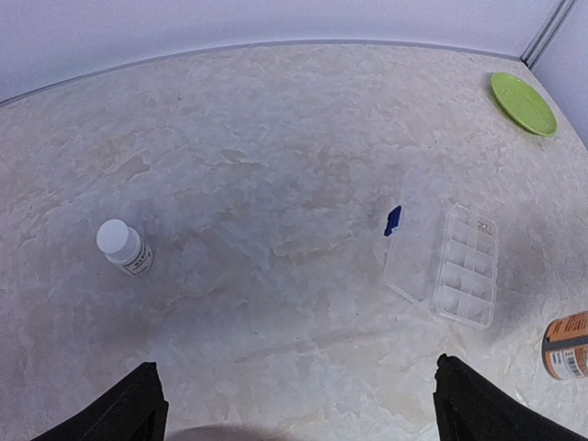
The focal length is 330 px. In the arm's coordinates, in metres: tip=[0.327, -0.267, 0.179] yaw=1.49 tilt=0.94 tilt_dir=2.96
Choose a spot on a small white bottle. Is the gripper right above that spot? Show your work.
Small white bottle: pixel (121, 243)
Going straight down, the gripper lands at: (270, 379)
Error right in the image ~ -0.118 m
Error up in the image ~ 0.091 m
Image right, in the arm's axes = (cos(yaw), sin(yaw)) = (cos(1.49), sin(1.49)) = (0.081, 0.997)
Image up, in the arm's axes = (-sin(yaw), cos(yaw)) = (-0.997, 0.081)
Move = error right * image right + error up * image up = -0.118 * (0.081, 0.997) + 0.091 * (-0.997, 0.081) = (-0.100, -0.110) m
New position = tip + move = (0.327, -0.267) + (-0.100, -0.110) = (0.227, -0.377) m
Distance to move = sqrt((-0.100)**2 + (-0.110)**2) = 0.149 m
Lined up (within 0.02 m)? 0.149 >= 0.02, so no
